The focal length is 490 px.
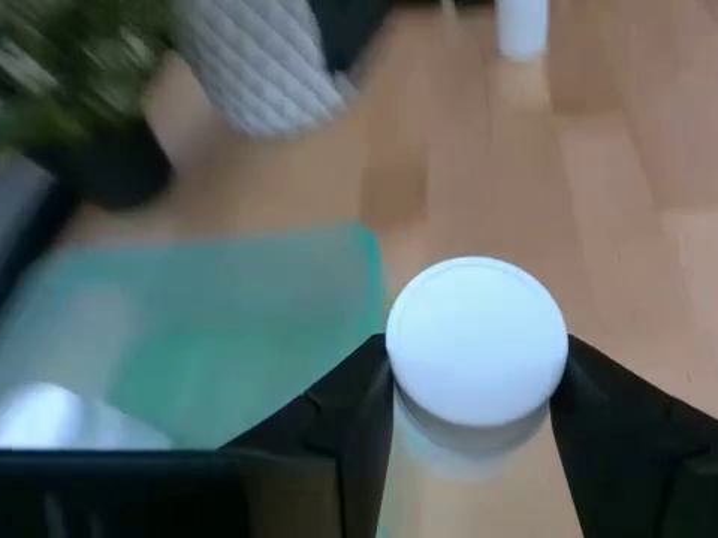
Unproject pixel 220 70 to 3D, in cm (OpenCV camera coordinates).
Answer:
(-9.9, -14.4, 36.3)

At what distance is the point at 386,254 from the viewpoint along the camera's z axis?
306mm

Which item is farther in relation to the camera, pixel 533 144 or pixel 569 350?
pixel 533 144

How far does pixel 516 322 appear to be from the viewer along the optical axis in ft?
0.32

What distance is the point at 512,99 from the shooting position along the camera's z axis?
0.37 m

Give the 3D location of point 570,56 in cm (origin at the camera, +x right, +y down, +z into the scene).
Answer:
(17.5, -17.7, 38.3)

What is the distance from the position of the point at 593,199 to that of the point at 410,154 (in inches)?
5.27

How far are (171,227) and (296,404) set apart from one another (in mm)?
331

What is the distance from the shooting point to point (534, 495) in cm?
20.3

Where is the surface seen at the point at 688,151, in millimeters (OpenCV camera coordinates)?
(215, -77, 293)

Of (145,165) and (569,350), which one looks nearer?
(569,350)

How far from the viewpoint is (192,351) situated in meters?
0.30

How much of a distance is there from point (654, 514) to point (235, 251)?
8.67 inches

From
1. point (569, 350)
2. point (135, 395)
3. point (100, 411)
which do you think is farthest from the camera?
point (135, 395)

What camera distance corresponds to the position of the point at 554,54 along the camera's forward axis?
389mm

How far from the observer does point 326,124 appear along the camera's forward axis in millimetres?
405

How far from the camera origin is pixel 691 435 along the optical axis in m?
0.06

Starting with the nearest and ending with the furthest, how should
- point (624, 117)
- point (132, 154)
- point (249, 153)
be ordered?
1. point (624, 117)
2. point (132, 154)
3. point (249, 153)

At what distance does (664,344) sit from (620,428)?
19.8 cm

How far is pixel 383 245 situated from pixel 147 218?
0.19 meters

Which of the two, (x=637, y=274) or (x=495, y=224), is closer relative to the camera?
(x=637, y=274)

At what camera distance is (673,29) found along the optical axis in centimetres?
37.2

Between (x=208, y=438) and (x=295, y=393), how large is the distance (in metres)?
0.05
